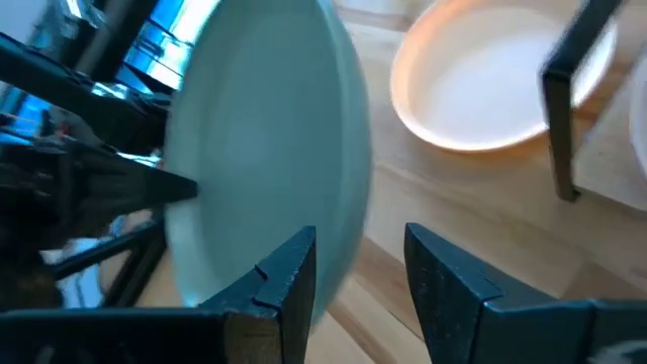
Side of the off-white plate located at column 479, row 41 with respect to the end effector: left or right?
Right, that's it.
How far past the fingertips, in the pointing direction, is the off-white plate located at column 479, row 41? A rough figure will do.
About 10 in, forward only.
